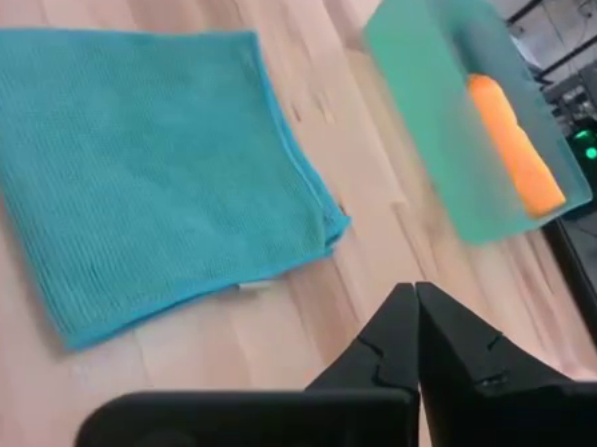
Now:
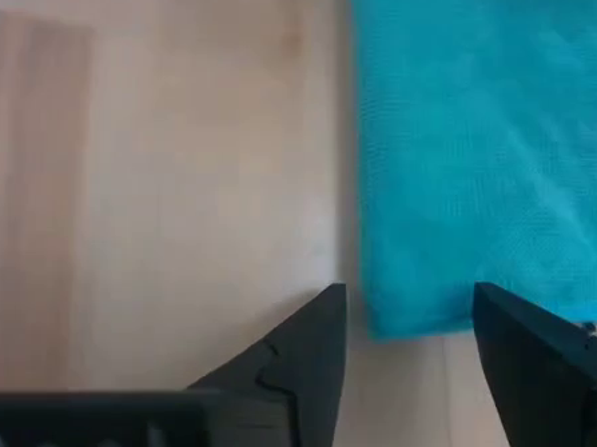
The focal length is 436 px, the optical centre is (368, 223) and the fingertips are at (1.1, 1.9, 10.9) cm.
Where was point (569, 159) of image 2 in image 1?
[193, 186]
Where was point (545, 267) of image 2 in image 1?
[190, 265]
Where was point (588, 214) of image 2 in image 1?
[218, 219]
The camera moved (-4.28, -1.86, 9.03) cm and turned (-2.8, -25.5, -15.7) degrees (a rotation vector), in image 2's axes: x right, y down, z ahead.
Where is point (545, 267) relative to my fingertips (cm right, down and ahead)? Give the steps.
Match in image 1: (190, 265)
Lens distortion: small
Without the rotation = (190, 265) rotated by (2.8, 25.5, 15.7) degrees = (390, 221)
Shift in x = 390 - 545 = -155 px
Pixels from centre = 390 - 368 = 22 px
Depth = (focal length × move right - pixels from centre × move ahead) / shift = (436 × (-4.28) - 22 × 9.03) / (-155) = (-1866.08 - 198.66) / (-155) = -2064.74 / (-155) = 13.3 cm
Right of the camera = (x - centre x) × depth / focal length = (545 - 368) × 13.3 / 436 = 5.4 cm
Down from the camera = (y - centre y) × depth / focal length = (267 - 223) × 13.3 / 436 = 1.3 cm
From the fingertips = (right, down, depth) - fingertips = (5.4, 1.3, 13.3) - (1.1, 1.9, 10.9) = (4.3, -0.6, 2.4) cm
Between the fingers? no
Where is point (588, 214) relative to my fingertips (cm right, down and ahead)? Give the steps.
Match in image 1: (218, 219)
Lens distortion: small
Without the rotation = (218, 219) rotated by (2.8, 25.5, 15.7) degrees = (425, 186)
Shift in x = 425 - 588 = -163 px
Pixels from centre = 425 - 368 = 57 px
Depth = (focal length × move right - pixels from centre × move ahead) / shift = (436 × (-4.28) - 57 × 9.03) / (-163) = (-1866.08 - 514.71) / (-163) = -2380.79 / (-163) = 14.6 cm
Right of the camera = (x - centre x) × depth / focal length = (588 - 368) × 14.6 / 436 = 7.4 cm
Down from the camera = (y - centre y) × depth / focal length = (214 - 223) × 14.6 / 436 = -0.3 cm
From the fingertips = (right, down, depth) - fingertips = (7.4, -0.3, 14.6) - (1.1, 1.9, 10.9) = (6.3, -2.2, 3.7) cm
Between the fingers? no
